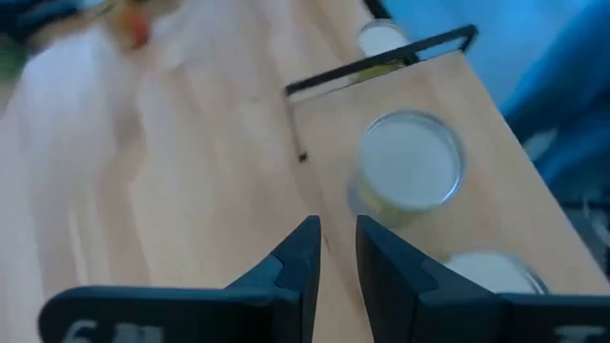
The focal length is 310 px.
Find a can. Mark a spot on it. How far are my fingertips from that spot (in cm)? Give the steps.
Where the fingertips would meet: at (336, 228), depth ≈ 11.0 cm
Can: at (410, 163), depth ≈ 20.0 cm
Forward = object depth - fingertip depth = 20.0 - 11.0 = 9.0 cm
Right of the fingertips ≈ 5.7 cm
Down from the fingertips ≈ -2.6 cm
Distance = sqrt(forward^2 + right^2 + down^2) = sqrt(9.0^2 + 5.7^2 + (-2.6)^2) = 11.0 cm
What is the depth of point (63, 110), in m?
0.503
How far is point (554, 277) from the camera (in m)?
0.260
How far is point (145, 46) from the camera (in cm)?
53.7
